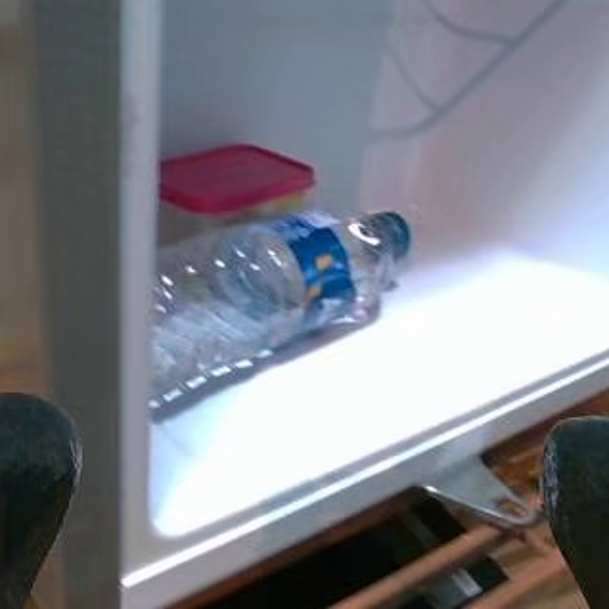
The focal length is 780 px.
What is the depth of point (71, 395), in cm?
21.7
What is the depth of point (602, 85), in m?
0.448
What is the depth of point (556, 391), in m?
0.406
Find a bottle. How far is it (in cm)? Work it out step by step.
Location: (265, 295)
Endpoints: (236, 226), (296, 354)
Size in pixels = sqrt((296 - 236)**2 + (354 - 226)**2) = 141 px
Actual size ~ 6.9 cm
Distance = focal length * actual size / size in pixels = 780 * 6.9 / 141 = 38.2 cm
